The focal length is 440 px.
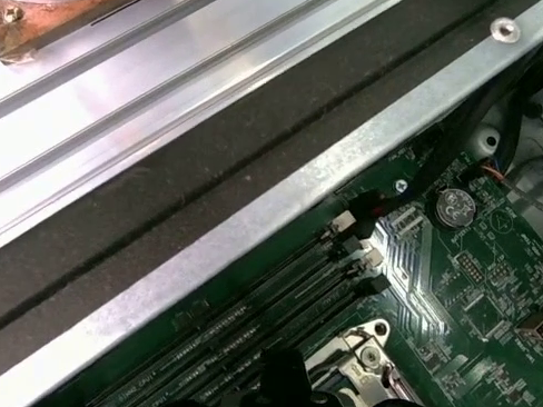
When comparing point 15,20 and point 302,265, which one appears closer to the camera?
point 302,265

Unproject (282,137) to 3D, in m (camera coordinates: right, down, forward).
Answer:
(0.001, -0.009, 0.062)

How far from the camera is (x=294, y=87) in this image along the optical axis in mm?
63

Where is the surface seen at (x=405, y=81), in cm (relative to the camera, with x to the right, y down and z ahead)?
(2.1, -1.9, 6.7)

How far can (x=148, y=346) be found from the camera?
0.635 ft

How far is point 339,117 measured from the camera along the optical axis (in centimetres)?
6.5

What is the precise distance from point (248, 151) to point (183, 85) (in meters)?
0.200

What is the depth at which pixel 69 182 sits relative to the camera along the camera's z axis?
0.227 metres

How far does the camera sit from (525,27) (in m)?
0.072

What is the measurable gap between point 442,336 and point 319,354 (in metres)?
0.059

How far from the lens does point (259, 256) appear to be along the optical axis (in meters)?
0.207

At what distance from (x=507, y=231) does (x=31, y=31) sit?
274 millimetres

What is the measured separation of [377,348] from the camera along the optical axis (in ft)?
0.656

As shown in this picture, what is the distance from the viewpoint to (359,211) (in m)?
0.201

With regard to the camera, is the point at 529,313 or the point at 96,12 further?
the point at 96,12

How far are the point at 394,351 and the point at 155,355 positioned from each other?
0.353 ft

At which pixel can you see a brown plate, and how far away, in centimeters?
(17, 30), 23.3 centimeters
